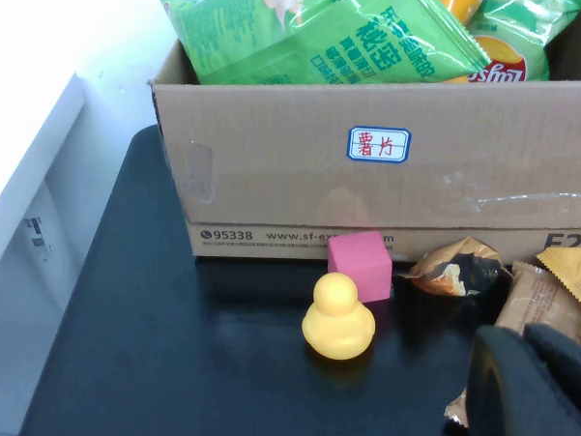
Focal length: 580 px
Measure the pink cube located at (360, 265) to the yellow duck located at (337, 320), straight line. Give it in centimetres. 4.3
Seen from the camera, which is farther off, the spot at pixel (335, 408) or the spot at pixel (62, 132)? spot at pixel (62, 132)
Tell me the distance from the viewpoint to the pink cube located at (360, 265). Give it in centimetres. 38.6
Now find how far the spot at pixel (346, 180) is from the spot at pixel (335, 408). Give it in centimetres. 14.0
